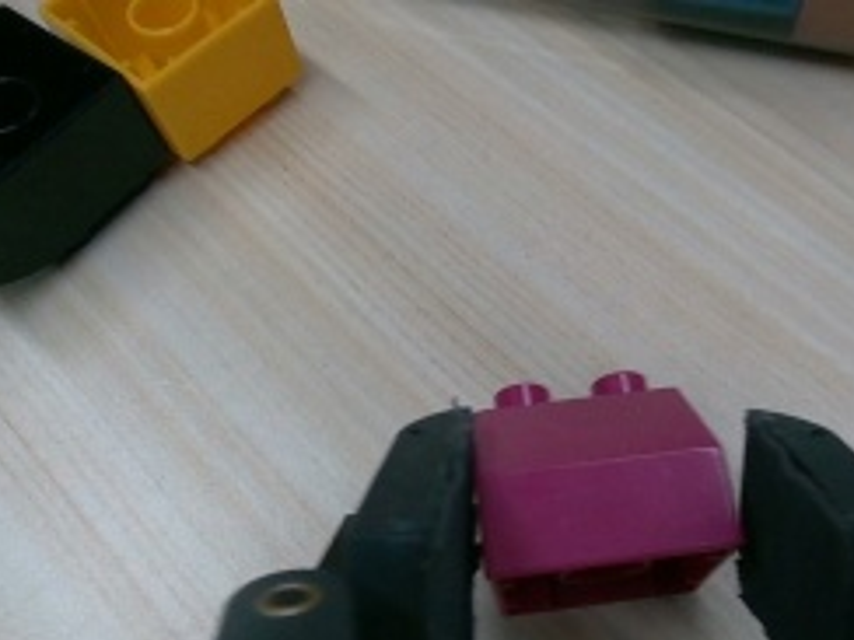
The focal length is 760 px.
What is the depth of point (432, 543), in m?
0.070
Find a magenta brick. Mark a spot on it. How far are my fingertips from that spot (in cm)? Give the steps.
Where the fingertips would meet: at (604, 463), depth ≈ 11.2 cm
Magenta brick: at (603, 487), depth ≈ 8.5 cm
Forward = object depth − fingertip depth = 8.5 − 11.2 = -2.7 cm
Right of the fingertips ≈ -0.2 cm
Down from the fingertips ≈ 0.1 cm
Straight-line distance = √(forward² + right² + down²) = √((-2.7)² + (-0.2)² + 0.1²) = 2.7 cm
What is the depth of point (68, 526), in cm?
12.5
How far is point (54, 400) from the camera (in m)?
0.134
